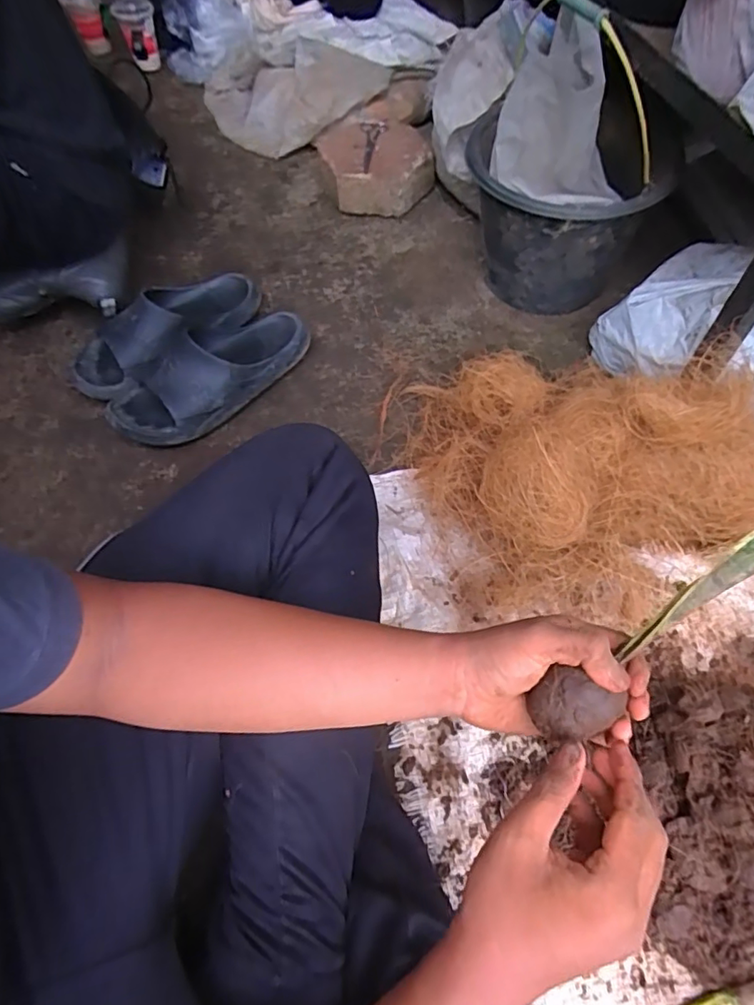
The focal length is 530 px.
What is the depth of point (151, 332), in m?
0.756
